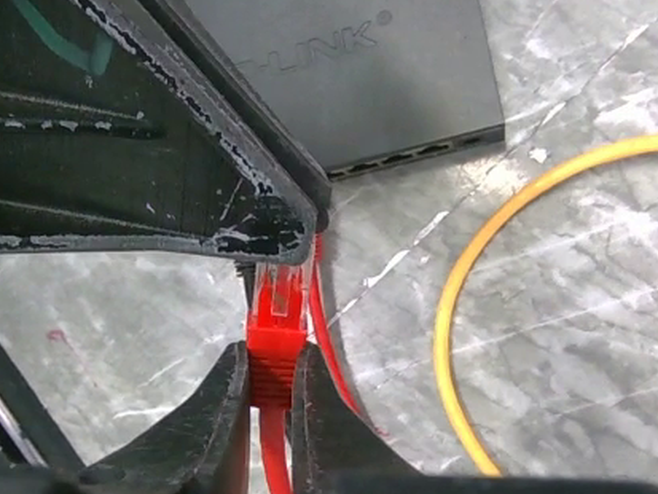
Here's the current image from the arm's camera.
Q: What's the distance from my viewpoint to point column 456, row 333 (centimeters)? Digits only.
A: 26.0
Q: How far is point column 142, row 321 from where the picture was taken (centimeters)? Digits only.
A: 30.0
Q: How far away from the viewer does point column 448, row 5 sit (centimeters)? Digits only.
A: 24.6
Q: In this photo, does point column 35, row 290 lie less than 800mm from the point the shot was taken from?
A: Yep.
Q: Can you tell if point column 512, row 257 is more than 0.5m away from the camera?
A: Nope.
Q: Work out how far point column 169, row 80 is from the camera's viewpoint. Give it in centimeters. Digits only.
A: 10.3
